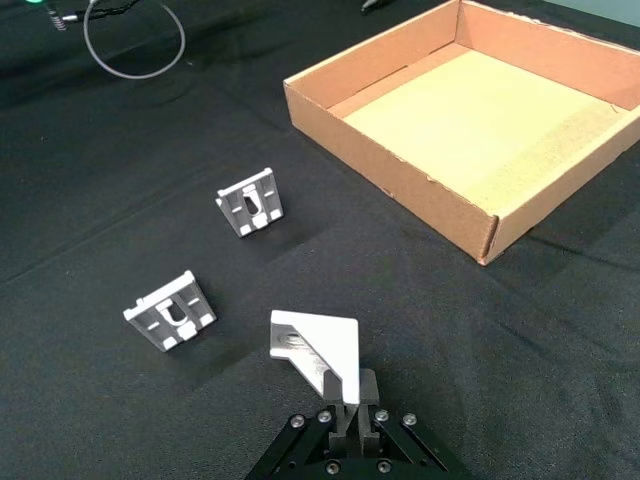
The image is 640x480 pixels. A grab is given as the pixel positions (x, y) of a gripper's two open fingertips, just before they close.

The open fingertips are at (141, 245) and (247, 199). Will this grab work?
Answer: No

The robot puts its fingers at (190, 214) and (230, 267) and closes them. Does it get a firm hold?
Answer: No

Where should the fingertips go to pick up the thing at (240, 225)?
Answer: [[202, 241], [305, 193]]

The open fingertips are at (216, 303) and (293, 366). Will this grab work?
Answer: No

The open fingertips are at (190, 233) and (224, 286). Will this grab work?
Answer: No

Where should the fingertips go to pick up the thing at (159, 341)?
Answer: [[142, 350], [215, 294]]

